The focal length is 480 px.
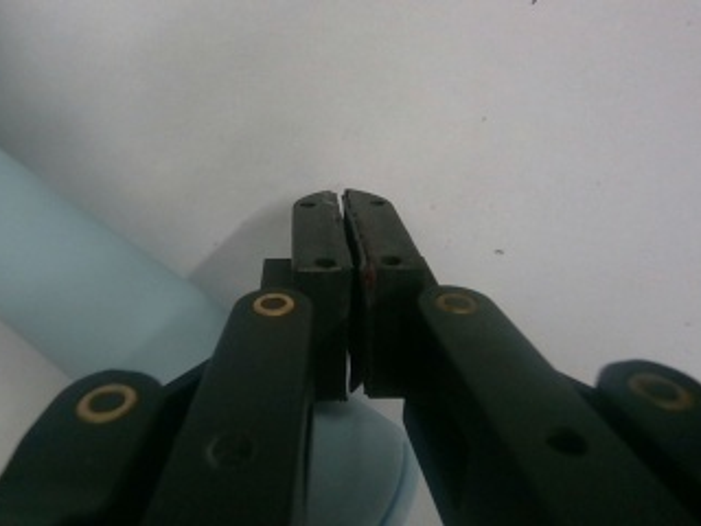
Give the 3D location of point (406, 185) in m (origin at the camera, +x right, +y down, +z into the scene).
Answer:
(0.013, -0.019, 0.118)

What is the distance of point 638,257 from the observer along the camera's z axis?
13.2cm

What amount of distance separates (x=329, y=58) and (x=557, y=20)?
0.213 feet

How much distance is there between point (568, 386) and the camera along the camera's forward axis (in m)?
0.06

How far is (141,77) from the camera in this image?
105 mm

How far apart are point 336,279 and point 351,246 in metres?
0.02

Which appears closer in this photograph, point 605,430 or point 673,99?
point 605,430

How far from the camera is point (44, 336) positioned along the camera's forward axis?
0.274ft

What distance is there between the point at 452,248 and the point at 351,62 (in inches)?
2.05

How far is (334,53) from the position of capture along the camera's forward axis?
0.12 meters

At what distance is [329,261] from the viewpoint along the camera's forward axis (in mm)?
78

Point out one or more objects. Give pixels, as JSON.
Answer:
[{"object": "handle", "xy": [14, 253]}]

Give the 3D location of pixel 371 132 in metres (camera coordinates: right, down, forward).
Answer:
(0.005, -0.032, 0.117)

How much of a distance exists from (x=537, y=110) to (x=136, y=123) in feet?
0.33

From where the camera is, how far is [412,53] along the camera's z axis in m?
0.12

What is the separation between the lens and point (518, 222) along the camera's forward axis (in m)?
0.12

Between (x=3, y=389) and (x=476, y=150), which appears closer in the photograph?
(x=3, y=389)

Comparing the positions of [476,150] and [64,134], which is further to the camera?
[476,150]
